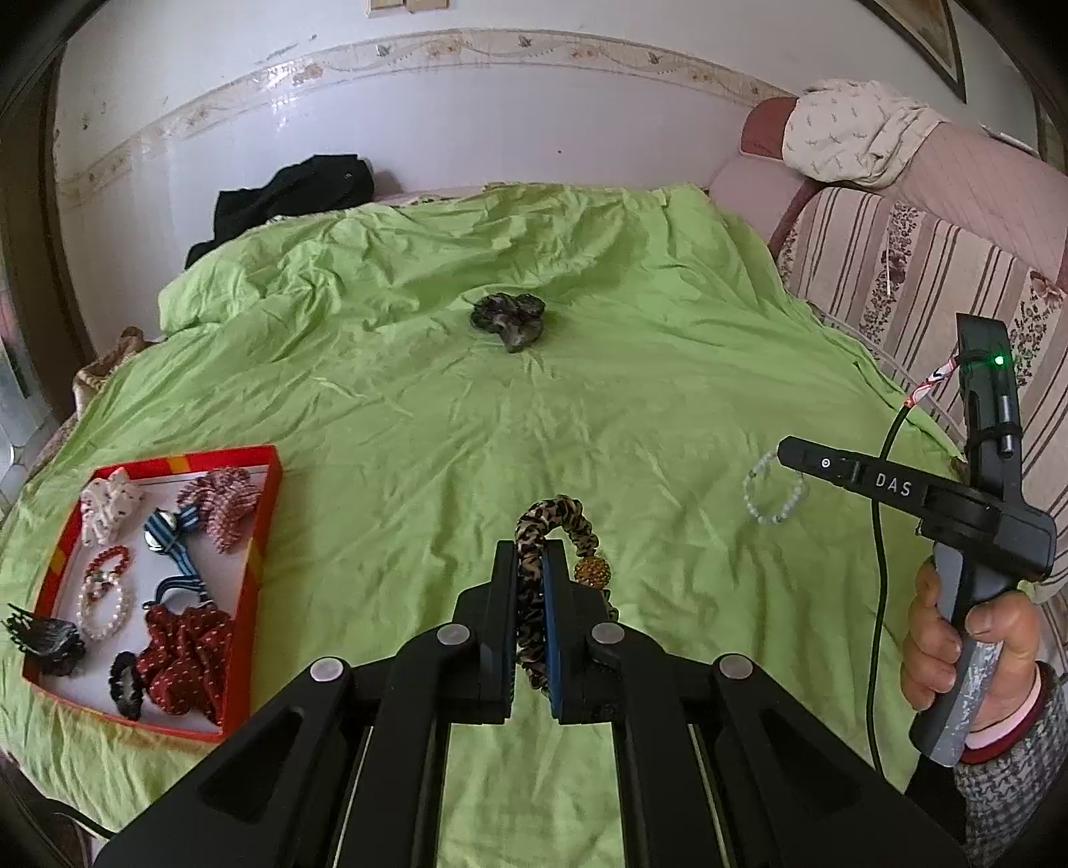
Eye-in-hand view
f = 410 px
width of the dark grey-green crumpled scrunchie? 0.089 m
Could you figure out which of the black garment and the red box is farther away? The black garment
